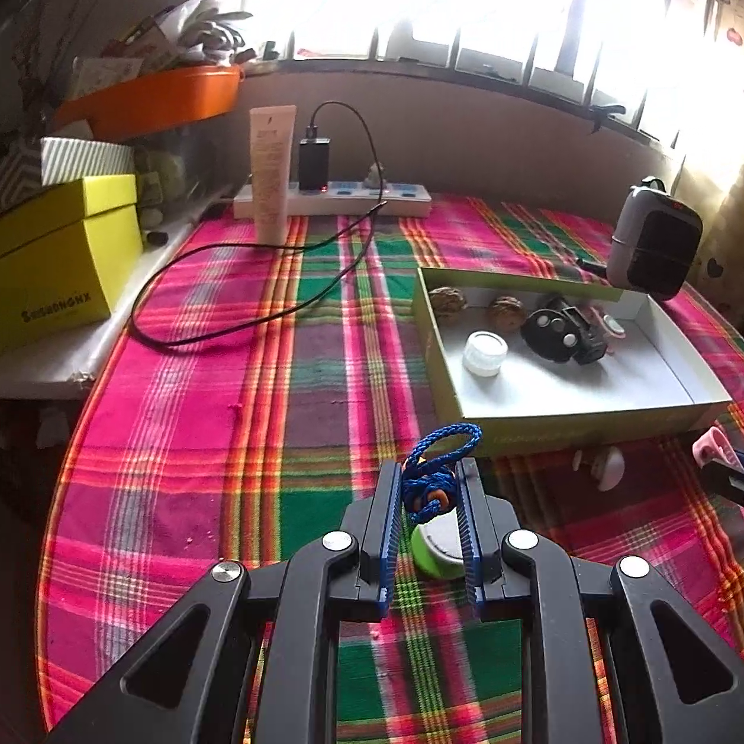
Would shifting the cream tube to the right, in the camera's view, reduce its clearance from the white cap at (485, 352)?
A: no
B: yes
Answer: B
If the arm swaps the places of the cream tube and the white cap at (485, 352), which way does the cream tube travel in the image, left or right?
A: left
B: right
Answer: B
